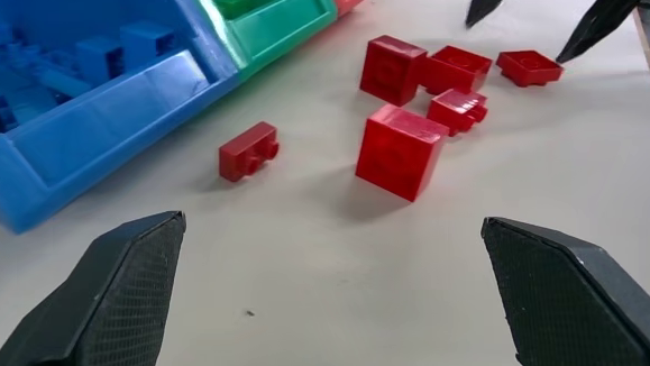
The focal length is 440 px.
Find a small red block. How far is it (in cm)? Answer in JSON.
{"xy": [392, 62], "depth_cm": 26.7}
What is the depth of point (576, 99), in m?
0.308
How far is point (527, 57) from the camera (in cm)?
33.0
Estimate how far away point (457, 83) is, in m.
0.273
